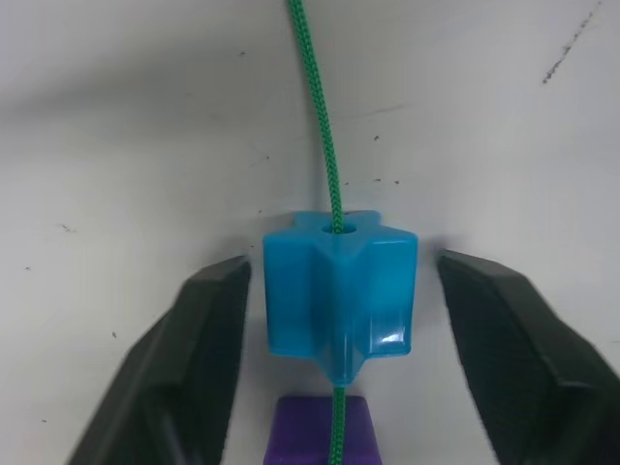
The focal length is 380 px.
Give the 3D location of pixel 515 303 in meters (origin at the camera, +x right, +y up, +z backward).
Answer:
(0.037, -0.013, -0.067)

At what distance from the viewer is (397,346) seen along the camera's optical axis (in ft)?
0.288

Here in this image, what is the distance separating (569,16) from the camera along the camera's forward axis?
85mm

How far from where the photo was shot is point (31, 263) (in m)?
0.105

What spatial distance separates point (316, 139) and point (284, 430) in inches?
3.02

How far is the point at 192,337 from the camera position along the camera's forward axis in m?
0.061

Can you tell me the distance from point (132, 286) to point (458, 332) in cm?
8.8

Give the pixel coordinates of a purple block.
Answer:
[325, 427]

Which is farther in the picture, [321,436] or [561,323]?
[321,436]

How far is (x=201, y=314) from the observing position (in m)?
0.066

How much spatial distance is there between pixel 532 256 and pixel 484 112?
0.132 feet

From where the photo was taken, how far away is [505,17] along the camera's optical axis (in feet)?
0.277

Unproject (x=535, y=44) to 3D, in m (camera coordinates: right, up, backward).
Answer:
(0.052, 0.043, -0.086)

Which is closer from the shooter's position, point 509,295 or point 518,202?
point 509,295

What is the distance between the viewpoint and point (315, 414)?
104 mm

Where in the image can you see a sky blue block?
(339, 291)

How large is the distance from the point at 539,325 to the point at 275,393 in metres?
0.075

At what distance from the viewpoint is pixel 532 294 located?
70mm

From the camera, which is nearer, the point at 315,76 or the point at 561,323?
the point at 561,323
